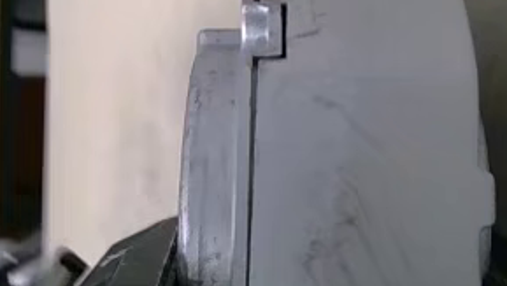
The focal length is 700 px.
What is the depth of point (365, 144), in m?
0.07
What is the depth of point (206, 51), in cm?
8.7
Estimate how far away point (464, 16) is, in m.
0.08
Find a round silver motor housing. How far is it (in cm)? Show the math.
Pixel: (337, 192)
Endpoints: (182, 227), (489, 233)
Apparent size = √((489 − 182)² + (233 − 227)²) = 307 px
True size ≈ 3.2 cm
Depth = focal length × true size ÷ apparent size = 700 × 3.2 ÷ 307 = 7.3 cm
